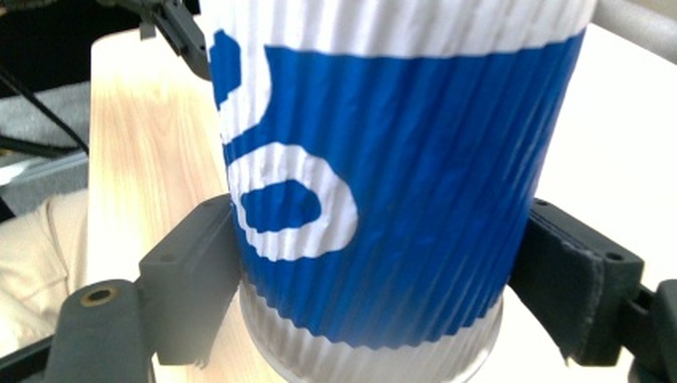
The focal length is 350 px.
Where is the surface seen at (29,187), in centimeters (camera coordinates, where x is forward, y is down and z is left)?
(114.6, -1.1, 102.6)

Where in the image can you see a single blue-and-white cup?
(391, 160)

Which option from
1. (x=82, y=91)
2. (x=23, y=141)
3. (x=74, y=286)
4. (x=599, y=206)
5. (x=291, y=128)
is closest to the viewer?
(x=291, y=128)

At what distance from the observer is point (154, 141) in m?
0.334

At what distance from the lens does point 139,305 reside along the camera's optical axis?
60 mm

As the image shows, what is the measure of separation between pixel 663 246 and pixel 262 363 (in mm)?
285

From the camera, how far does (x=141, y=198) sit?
0.287 metres

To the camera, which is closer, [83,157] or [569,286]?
[569,286]

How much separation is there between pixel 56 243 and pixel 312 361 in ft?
1.210

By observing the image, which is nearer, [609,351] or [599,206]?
[609,351]

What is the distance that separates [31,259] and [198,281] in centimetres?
35.4

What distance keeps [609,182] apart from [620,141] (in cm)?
5.7

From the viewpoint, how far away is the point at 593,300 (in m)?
0.064

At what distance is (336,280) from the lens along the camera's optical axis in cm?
6.1

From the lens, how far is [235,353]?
21.0 centimetres

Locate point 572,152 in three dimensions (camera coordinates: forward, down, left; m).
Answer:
(0.302, -0.034, -0.206)

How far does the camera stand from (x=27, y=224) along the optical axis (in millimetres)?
338

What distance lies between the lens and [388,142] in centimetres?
4.8
